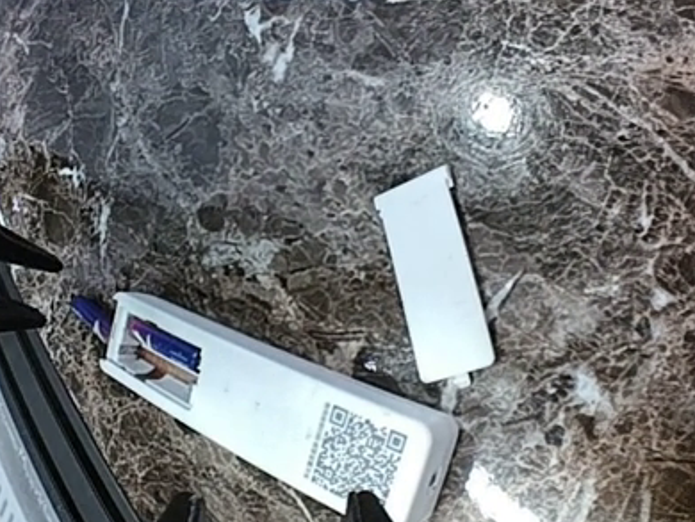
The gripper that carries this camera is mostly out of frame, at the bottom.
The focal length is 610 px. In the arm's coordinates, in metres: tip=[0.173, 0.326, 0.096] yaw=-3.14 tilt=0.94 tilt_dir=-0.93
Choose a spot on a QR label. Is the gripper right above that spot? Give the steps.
QR label: at (353, 449)
Spot straight below the gripper: (460, 455)
Offset right in the picture ≈ -0.026 m
Offset up in the picture ≈ 0.002 m
Picture right, in the arm's axes = (cos(yaw), sin(yaw)) = (cos(-3.14), sin(-3.14)) = (-1.000, -0.002)
Picture up, in the arm's axes = (-sin(yaw), cos(yaw)) = (0.002, -1.000)
Move = offset right * picture right + offset up * picture up = -0.026 * (-1.000, -0.002) + 0.002 * (0.002, -1.000) = (0.026, -0.002) m
Goal = tip + move = (0.173, 0.326) + (0.026, -0.002) = (0.199, 0.324) m
Distance to move = sqrt(0.026^2 + (-0.002)^2) = 0.026 m
Lined up (within 0.02 m)? 0.026 >= 0.02, so no
